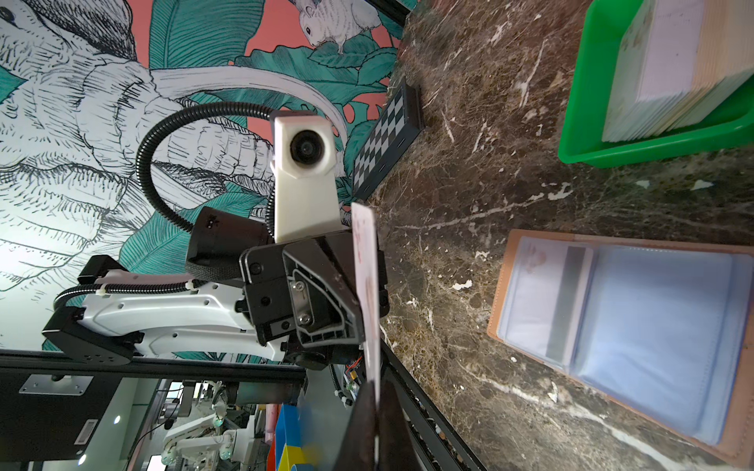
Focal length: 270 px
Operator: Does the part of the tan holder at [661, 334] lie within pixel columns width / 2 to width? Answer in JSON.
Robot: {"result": "yes"}
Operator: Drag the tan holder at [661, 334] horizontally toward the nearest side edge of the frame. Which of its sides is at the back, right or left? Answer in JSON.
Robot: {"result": "left"}
